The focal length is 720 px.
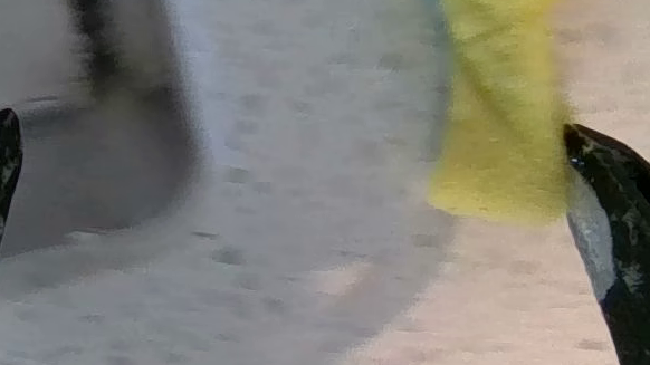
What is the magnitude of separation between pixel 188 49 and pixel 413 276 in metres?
0.06

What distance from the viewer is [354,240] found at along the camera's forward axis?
14.0 centimetres

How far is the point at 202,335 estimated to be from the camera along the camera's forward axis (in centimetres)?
13.9

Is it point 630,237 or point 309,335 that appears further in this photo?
point 309,335

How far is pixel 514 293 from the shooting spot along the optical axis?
0.15 metres

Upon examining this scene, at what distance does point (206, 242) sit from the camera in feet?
0.44

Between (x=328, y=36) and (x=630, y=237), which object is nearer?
(x=630, y=237)

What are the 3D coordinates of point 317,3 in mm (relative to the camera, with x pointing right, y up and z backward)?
(-2, 32, -131)

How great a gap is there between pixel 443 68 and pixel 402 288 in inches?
1.70

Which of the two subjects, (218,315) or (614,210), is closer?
(614,210)

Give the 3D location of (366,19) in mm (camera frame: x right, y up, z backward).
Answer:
(7, 30, -134)

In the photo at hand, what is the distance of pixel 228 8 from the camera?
126 mm

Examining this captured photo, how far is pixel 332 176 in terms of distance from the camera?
5.36 inches

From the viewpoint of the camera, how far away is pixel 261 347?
5.57 inches

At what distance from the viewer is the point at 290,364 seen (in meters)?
0.14

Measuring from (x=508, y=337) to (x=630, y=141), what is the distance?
46 millimetres

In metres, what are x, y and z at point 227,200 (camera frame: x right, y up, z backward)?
(-0.018, -0.003, -0.132)

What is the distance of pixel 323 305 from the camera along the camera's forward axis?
0.462 feet
